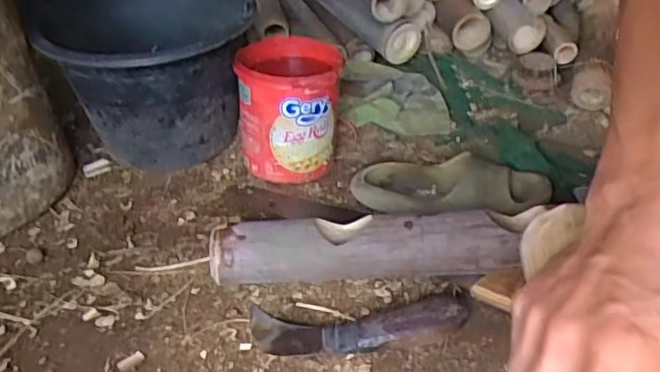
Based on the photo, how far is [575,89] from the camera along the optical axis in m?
0.981

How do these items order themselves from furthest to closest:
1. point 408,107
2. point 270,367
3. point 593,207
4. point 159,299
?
point 408,107
point 159,299
point 270,367
point 593,207

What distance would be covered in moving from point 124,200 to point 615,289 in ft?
2.163

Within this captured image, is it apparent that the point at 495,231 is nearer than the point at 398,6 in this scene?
Yes

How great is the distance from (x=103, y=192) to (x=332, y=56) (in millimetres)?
356

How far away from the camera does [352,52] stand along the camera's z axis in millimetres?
1046

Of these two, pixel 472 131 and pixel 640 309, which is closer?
pixel 640 309

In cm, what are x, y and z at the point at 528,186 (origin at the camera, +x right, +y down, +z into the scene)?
(25.4, 0.1, 77.2)

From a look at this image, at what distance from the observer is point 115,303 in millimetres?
649

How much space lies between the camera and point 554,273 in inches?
11.69

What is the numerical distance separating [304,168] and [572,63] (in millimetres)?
530

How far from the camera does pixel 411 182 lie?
0.804m

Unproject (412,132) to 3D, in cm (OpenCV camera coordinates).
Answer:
(12.4, -8.0, 90.8)

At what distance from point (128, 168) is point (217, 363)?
0.360 meters

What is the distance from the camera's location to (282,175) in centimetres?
80.4

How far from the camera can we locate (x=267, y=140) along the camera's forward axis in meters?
0.774

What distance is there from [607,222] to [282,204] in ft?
1.716

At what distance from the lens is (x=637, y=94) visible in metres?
0.310

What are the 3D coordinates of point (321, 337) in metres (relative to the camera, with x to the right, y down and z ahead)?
(-0.008, 0.148, 0.589)

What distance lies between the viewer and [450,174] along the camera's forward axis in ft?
2.645

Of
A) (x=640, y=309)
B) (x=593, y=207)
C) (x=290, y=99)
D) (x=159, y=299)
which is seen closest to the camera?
(x=640, y=309)

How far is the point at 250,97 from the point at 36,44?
10.17 inches

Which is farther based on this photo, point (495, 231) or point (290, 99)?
point (290, 99)
